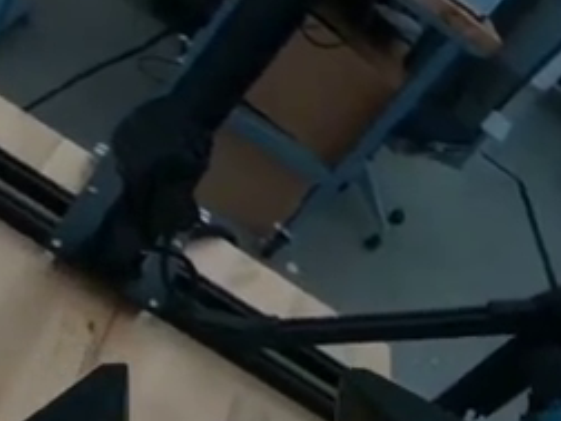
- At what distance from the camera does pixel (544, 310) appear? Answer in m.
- 0.655 metres
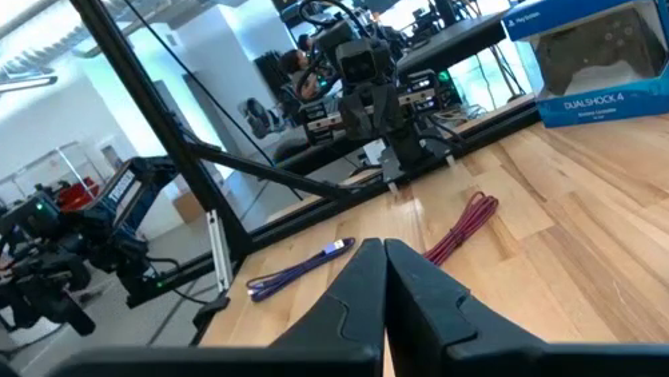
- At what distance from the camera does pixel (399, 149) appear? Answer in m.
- 0.745 metres
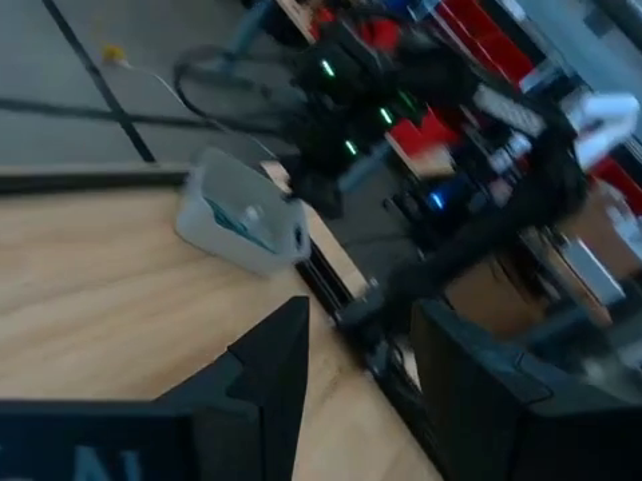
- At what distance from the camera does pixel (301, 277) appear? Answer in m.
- 0.764 metres
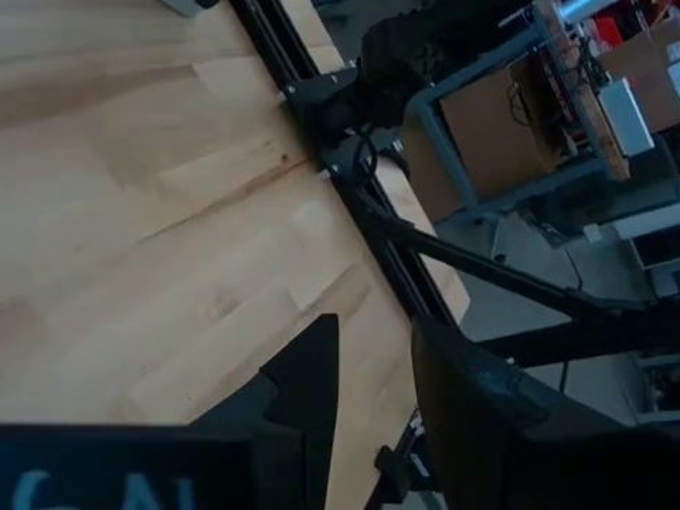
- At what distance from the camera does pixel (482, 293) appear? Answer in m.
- 2.813 metres
